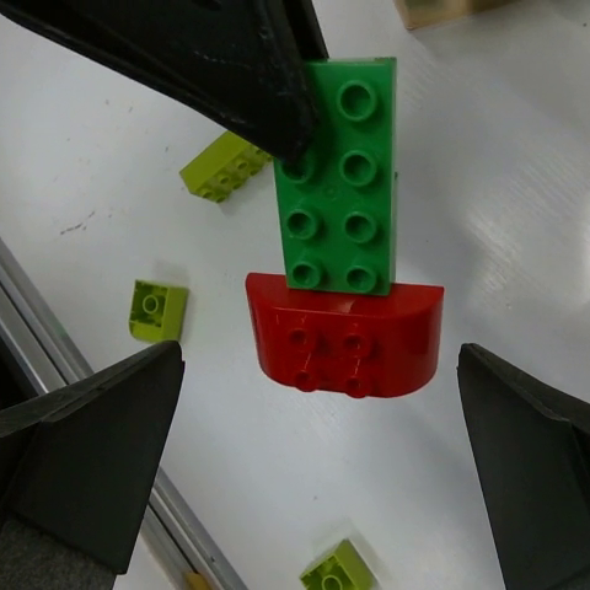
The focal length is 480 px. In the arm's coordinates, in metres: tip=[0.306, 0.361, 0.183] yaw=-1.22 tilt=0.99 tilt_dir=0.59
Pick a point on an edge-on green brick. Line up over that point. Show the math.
Edge-on green brick: pixel (341, 570)
Where the gripper would land: (317, 353)
Gap right in the image ≈ -0.047 m (as if seen from straight overhead; perspective puts the point's pixel right of the landing spot)
Gap up in the image ≈ -0.142 m
Image right, in the arm's axes = (cos(yaw), sin(yaw)) = (cos(-1.22), sin(-1.22)) = (0.344, -0.939)
Image up, in the arm's axes = (-sin(yaw), cos(yaw)) = (0.939, 0.344)
Move = gap right × image right + gap up × image up = -0.047 × (0.344, -0.939) + (-0.142) × (0.939, 0.344) = (-0.150, -0.005) m
Target = tip + move = (0.306, 0.361) + (-0.150, -0.005) = (0.156, 0.356) m
Length of the move = √((-0.150)² + (-0.005)²) = 0.150 m
Already lined up (within 0.02 m)? 0.150 ≥ 0.02, so no
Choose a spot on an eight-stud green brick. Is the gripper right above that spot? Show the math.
Eight-stud green brick: pixel (334, 196)
Where the gripper would land: (317, 353)
Gap right in the image ≈ 0.014 m
Gap up in the image ≈ 0.042 m
Image right, in the arm's axes = (cos(yaw), sin(yaw)) = (cos(-1.22), sin(-1.22)) = (0.344, -0.939)
Image up, in the arm's axes = (-sin(yaw), cos(yaw)) = (0.939, 0.344)
Move = gap right × image right + gap up × image up = 0.014 × (0.344, -0.939) + 0.042 × (0.939, 0.344) = (0.044, 0.001) m
Target = tip + move = (0.306, 0.361) + (0.044, 0.001) = (0.350, 0.362) m
Length of the move = √(0.044² + 0.001²) = 0.044 m
Lined up (within 0.02 m)? 0.044 ≥ 0.02, so no
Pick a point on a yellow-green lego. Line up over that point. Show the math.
Yellow-green lego: pixel (220, 171)
Where the gripper would land: (317, 353)
Gap right in the image ≈ -0.123 m
Gap up in the image ≈ 0.111 m
Image right, in the arm's axes = (cos(yaw), sin(yaw)) = (cos(-1.22), sin(-1.22)) = (0.344, -0.939)
Image up, in the arm's axes = (-sin(yaw), cos(yaw)) = (0.939, 0.344)
Move = gap right × image right + gap up × image up = -0.123 × (0.344, -0.939) + 0.111 × (0.939, 0.344) = (0.062, 0.154) m
Target = tip + move = (0.306, 0.361) + (0.062, 0.154) = (0.368, 0.515) m
Length of the move = √(0.062² + 0.154²) = 0.166 m
Already lined up (within 0.02 m)? 0.166 ≥ 0.02, so no
